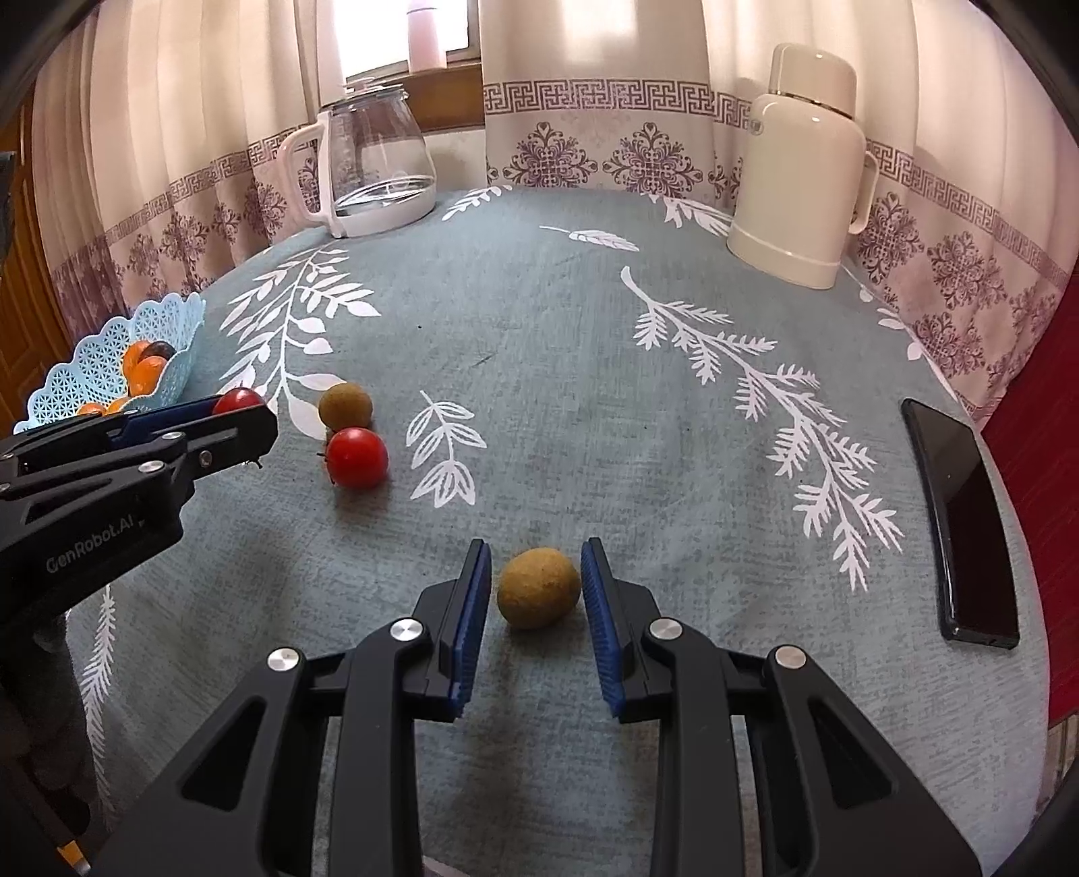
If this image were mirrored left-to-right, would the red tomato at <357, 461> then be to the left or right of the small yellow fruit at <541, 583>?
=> right
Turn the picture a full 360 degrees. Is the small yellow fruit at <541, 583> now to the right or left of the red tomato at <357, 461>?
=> right
